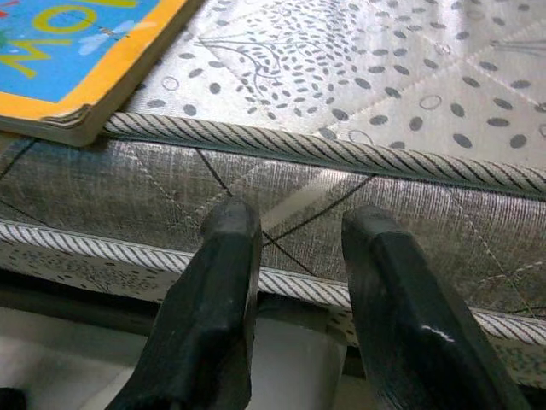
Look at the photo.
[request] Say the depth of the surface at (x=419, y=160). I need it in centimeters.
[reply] 12.9 centimetres
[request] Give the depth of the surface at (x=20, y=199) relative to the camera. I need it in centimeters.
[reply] 16.8 centimetres
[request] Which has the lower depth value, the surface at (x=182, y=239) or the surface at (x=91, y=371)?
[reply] the surface at (x=182, y=239)
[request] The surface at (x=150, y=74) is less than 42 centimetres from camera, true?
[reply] yes
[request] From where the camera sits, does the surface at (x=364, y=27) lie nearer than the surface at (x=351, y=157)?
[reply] no
